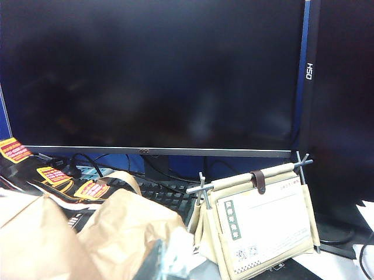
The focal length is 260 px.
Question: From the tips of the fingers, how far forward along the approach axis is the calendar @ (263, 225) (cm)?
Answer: 23.6

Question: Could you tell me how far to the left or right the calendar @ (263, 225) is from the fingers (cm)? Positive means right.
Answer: +12.3

